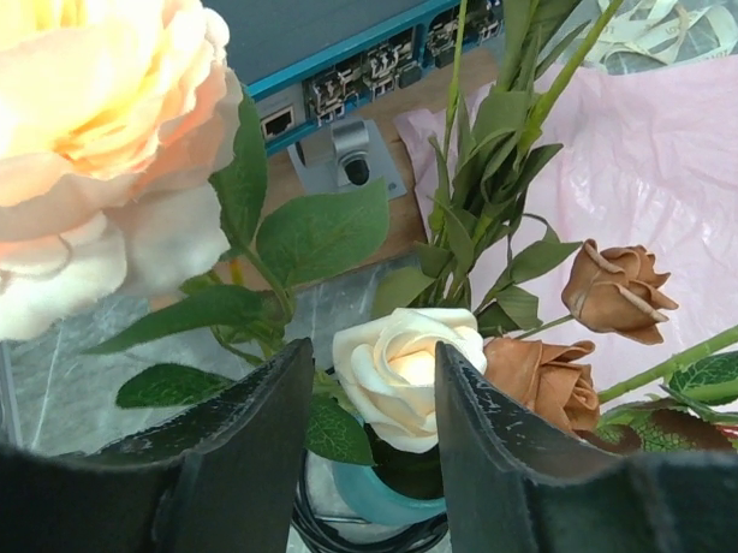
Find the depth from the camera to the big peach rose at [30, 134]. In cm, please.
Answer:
The big peach rose at [30, 134] sits about 6.8 centimetres away.
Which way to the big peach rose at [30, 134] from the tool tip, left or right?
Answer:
Left.
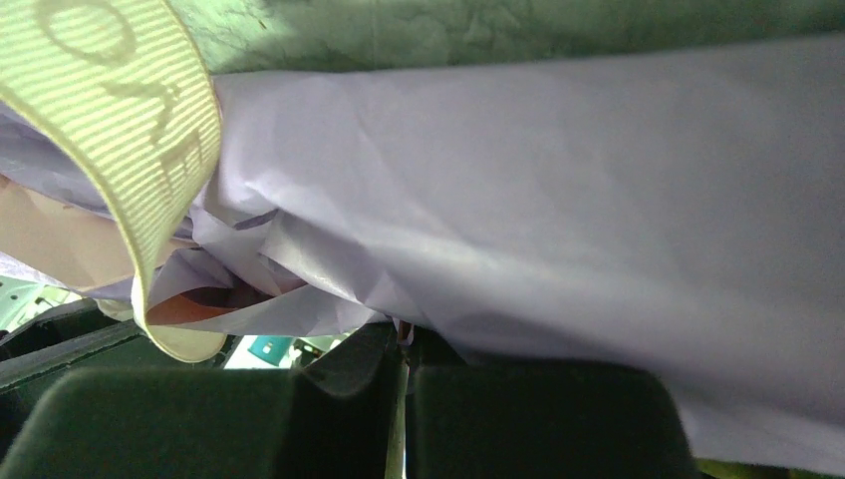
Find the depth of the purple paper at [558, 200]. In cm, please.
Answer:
The purple paper at [558, 200] sits about 7.0 centimetres away.
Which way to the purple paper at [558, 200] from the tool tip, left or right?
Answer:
Right.
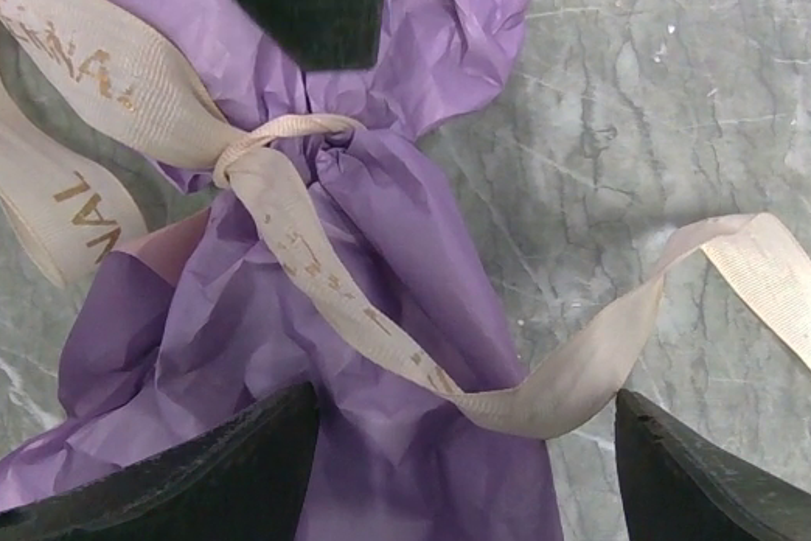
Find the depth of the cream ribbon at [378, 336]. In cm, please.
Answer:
The cream ribbon at [378, 336] sits about 12.1 centimetres away.
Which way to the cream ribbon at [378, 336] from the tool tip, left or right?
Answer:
Left.
